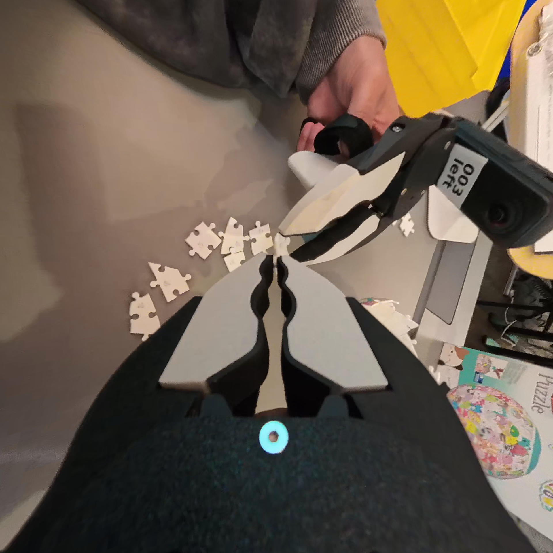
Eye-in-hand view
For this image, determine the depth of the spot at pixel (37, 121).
17.9 centimeters or so.
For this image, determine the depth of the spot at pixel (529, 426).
31.1 centimeters or so.
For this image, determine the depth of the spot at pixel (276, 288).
27.8 centimeters or so.
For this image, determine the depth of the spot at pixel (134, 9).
19.1 centimeters or so.
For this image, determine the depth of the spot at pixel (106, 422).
5.4 centimeters or so.
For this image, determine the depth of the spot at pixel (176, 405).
5.8 centimeters or so.
